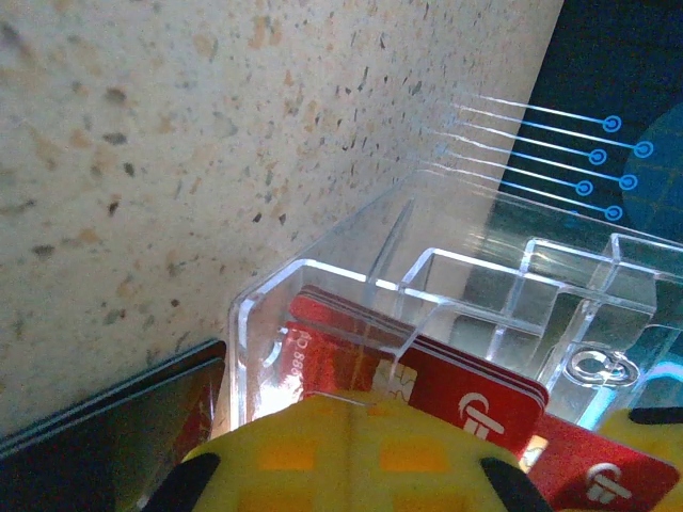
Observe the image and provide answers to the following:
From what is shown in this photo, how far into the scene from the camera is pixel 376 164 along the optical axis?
0.117m

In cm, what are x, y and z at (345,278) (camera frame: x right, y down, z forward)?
(0.1, 0.5, 9.5)

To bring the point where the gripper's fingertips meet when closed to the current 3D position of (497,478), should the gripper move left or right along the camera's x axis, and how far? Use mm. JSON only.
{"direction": "right", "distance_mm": 20}

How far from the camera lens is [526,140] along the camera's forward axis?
0.489 meters

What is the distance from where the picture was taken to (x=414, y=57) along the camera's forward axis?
0.114 metres

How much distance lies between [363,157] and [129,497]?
0.283 ft

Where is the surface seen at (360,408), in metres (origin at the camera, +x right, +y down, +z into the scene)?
(0.003, 0.028, 0.077)

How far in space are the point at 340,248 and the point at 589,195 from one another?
475 mm

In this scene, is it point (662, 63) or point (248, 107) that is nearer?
point (248, 107)

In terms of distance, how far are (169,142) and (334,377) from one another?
5.4 cm

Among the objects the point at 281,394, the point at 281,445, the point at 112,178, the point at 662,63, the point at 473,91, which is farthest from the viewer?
the point at 662,63

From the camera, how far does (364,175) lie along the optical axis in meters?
0.112

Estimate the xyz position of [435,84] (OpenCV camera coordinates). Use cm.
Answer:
(3.2, -5.7, 13.9)

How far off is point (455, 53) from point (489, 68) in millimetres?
73

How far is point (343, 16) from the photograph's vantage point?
7.6cm

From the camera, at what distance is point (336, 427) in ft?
0.231

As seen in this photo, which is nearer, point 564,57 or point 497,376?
point 497,376

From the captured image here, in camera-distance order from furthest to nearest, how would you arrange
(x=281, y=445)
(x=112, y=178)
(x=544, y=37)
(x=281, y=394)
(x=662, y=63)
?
(x=662, y=63)
(x=544, y=37)
(x=281, y=394)
(x=281, y=445)
(x=112, y=178)

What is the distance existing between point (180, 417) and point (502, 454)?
0.175ft

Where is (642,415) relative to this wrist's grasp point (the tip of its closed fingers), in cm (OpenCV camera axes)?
(7.7, 0.7, 1.4)

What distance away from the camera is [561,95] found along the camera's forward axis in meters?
0.469

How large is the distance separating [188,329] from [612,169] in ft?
1.733

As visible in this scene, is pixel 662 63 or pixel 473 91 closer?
pixel 473 91

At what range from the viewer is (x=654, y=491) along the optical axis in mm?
87

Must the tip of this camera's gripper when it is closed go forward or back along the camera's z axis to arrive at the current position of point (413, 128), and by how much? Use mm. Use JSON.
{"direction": "forward", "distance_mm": 42}

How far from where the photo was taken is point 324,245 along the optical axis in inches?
4.07

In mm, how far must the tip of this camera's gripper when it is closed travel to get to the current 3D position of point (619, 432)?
70
